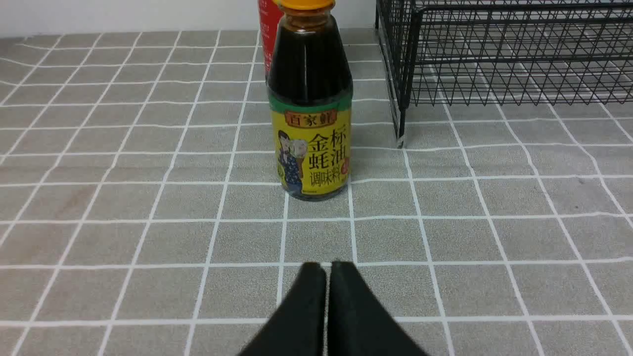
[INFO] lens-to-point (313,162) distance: 31 cm
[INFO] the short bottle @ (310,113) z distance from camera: 28 cm
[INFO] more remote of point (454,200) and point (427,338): point (454,200)
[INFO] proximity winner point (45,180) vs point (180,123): point (45,180)
